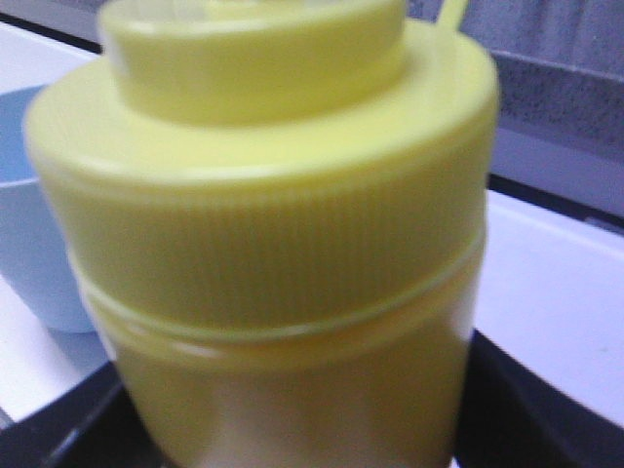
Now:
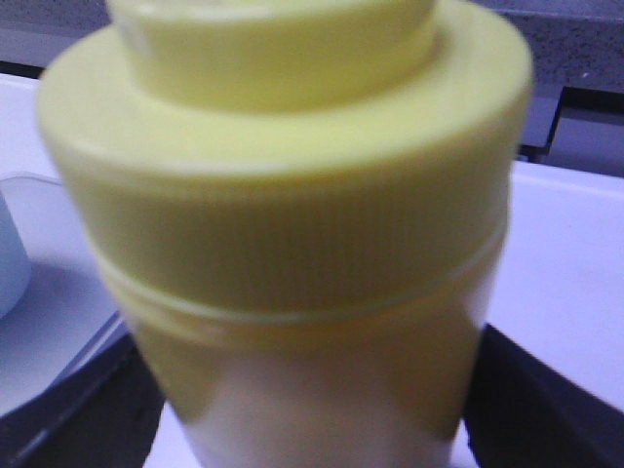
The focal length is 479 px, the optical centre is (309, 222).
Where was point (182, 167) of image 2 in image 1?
moved
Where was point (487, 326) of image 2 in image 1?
on the gripper
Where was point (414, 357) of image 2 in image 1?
moved
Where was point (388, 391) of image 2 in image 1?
moved
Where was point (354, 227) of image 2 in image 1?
moved
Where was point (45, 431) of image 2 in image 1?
on the gripper
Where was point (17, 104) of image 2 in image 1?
hidden
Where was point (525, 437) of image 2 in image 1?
on the gripper
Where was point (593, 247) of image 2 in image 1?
out of view
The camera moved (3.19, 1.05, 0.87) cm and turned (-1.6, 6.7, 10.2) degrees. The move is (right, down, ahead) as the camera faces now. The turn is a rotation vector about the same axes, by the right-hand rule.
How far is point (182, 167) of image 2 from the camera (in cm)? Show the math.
Same point in image 1: it moved, so can't triangulate
Estimated depth: about 5.9 cm
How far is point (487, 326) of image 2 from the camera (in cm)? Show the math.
Same point in image 1: it moves with the camera, so can't triangulate
Estimated depth: about 10.9 cm
